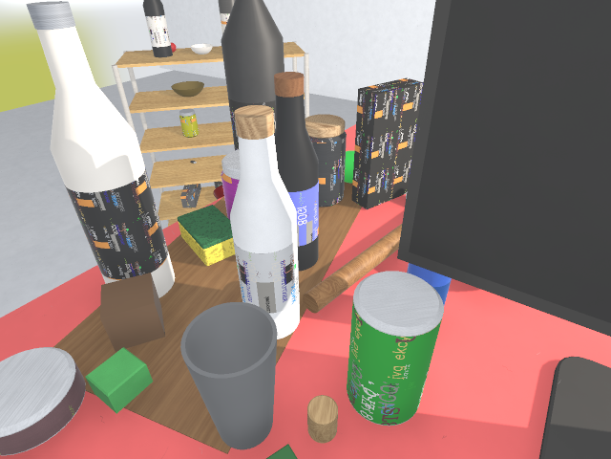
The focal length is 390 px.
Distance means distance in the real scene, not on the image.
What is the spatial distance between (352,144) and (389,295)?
1.922 feet

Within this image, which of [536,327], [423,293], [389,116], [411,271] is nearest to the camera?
[423,293]

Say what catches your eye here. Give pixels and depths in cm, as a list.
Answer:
- block (119, 380): 34.2 cm
- bottle (264, 223): 33.0 cm
- box (385, 141): 56.5 cm
- jar (328, 155): 56.9 cm

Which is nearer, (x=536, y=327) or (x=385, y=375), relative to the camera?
(x=385, y=375)

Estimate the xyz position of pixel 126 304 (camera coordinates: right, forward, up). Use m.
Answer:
(-0.176, 0.387, -0.074)

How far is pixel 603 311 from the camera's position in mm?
257

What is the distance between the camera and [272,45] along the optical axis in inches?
21.04

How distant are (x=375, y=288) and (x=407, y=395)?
0.295ft

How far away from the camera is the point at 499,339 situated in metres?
0.408

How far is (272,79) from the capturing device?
0.558 metres

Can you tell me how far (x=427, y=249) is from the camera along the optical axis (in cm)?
31.2

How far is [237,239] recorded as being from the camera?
349 mm

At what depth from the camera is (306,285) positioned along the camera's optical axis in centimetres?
47.8

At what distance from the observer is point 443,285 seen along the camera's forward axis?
37.5 cm

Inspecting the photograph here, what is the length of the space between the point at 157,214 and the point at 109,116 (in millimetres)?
118

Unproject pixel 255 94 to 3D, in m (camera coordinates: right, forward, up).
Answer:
(-0.071, 0.559, 0.192)

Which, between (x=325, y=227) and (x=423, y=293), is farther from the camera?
(x=325, y=227)

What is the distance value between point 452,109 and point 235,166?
0.322m
